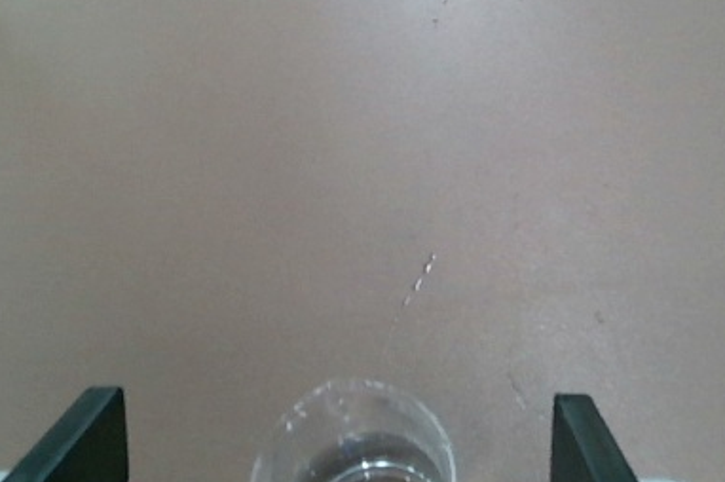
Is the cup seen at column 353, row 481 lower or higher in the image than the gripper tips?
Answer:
lower
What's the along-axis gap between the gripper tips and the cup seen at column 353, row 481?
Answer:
54 millimetres
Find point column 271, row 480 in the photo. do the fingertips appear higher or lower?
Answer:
higher
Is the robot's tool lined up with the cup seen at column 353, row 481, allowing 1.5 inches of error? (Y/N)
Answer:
N
